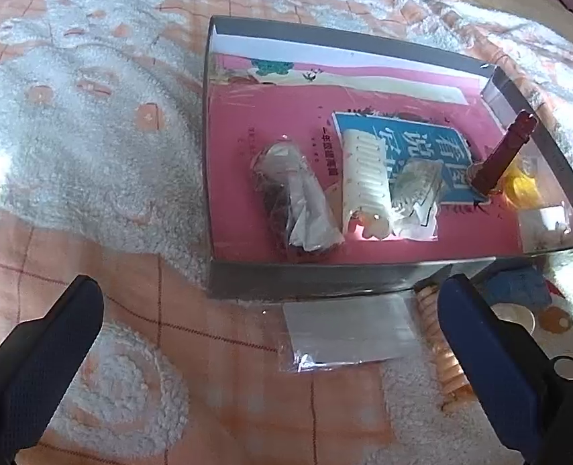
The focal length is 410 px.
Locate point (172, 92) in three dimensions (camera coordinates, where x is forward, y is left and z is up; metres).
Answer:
(0.285, 0.085, 0.102)

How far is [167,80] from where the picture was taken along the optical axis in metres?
0.290

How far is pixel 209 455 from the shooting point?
0.156 meters

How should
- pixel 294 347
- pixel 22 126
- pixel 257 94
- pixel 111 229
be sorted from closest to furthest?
pixel 294 347 < pixel 111 229 < pixel 22 126 < pixel 257 94

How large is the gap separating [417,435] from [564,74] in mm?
554

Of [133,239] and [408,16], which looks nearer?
[133,239]

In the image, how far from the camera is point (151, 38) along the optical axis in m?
0.311

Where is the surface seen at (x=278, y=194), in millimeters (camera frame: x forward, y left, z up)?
(227, 4, 21)

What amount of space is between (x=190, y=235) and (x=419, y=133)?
0.660 feet

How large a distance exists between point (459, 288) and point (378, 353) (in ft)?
0.324

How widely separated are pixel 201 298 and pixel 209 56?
0.572 feet

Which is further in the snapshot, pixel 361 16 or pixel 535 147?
pixel 361 16

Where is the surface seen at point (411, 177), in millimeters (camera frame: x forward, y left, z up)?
(266, -84, 35)

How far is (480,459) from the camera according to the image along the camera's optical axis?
18.3 cm

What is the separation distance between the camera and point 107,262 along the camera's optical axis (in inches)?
7.93

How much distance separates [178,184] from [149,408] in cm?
13.8

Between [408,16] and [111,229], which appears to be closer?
[111,229]

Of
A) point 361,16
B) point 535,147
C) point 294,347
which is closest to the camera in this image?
point 294,347

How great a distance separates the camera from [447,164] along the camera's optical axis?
0.308 m

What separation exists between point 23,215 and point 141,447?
140 mm

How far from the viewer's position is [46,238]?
0.192 m

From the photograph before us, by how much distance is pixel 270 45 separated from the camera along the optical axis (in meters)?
0.326

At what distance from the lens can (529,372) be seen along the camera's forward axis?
72 millimetres
